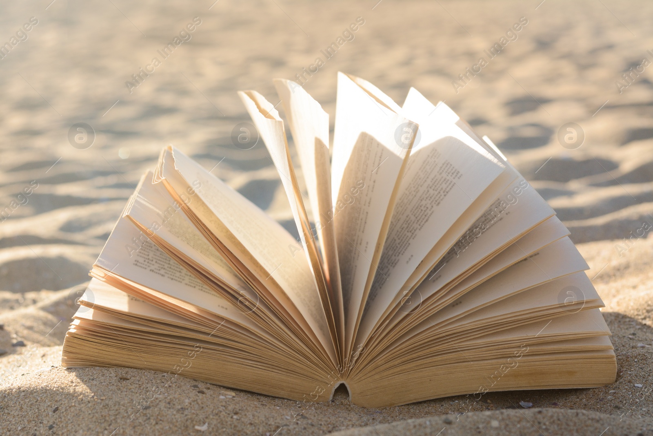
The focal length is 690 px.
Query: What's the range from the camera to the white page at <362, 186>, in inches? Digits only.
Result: 11.1
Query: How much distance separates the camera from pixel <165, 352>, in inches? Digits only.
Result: 11.0
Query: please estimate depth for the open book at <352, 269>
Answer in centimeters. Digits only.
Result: 28.4
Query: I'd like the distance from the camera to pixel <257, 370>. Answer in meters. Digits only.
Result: 0.278
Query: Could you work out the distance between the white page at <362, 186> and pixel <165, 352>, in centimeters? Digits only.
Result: 10.5
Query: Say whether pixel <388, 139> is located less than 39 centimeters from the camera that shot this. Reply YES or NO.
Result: YES.
